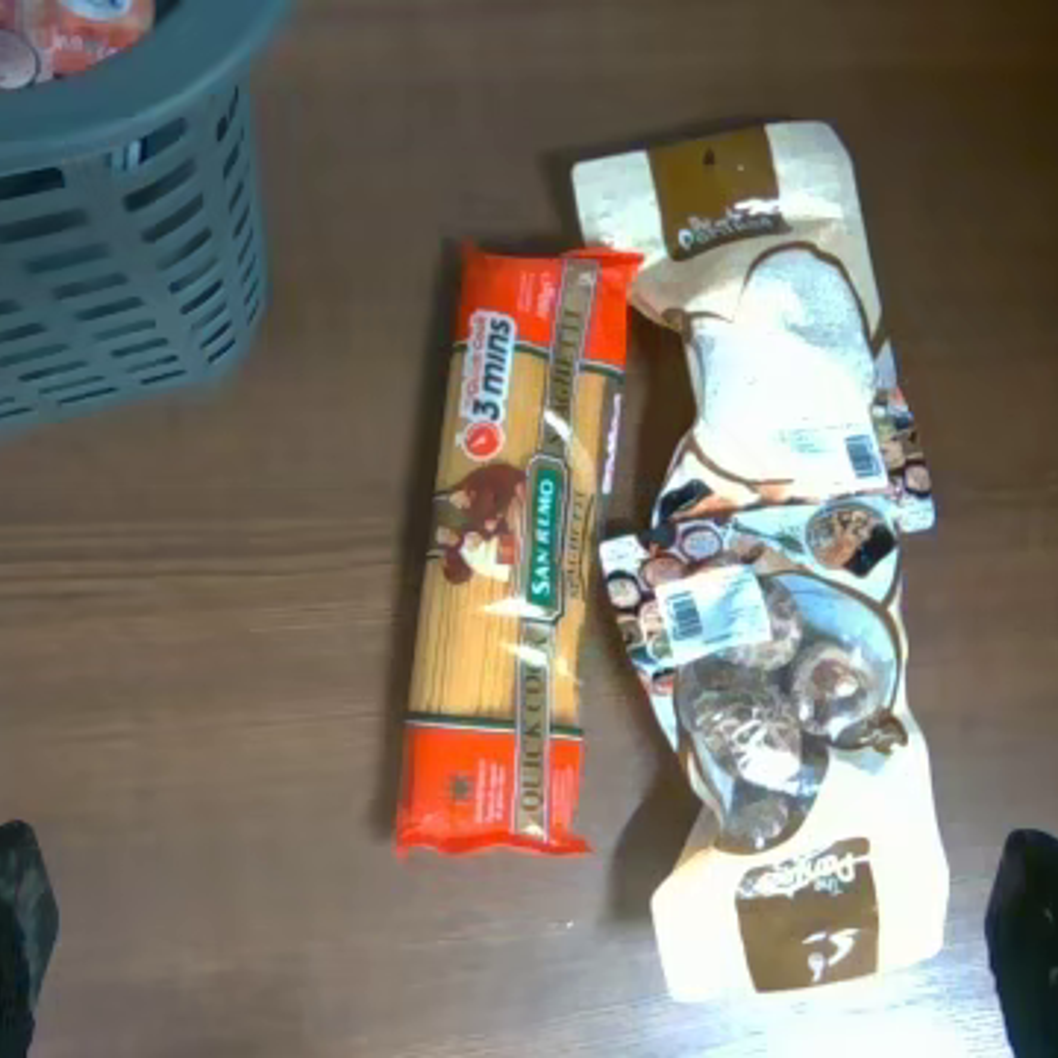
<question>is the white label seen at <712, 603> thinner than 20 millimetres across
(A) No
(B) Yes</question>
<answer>(A)</answer>
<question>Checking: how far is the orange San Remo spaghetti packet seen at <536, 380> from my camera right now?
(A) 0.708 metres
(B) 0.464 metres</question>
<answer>(B)</answer>
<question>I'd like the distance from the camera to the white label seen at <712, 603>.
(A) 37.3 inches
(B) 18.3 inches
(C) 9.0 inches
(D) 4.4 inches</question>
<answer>(B)</answer>
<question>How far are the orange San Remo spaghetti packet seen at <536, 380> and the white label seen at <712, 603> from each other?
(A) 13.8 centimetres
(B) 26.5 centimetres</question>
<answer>(A)</answer>
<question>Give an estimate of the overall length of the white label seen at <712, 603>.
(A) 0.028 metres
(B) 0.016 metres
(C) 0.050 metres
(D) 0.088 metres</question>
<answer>(C)</answer>
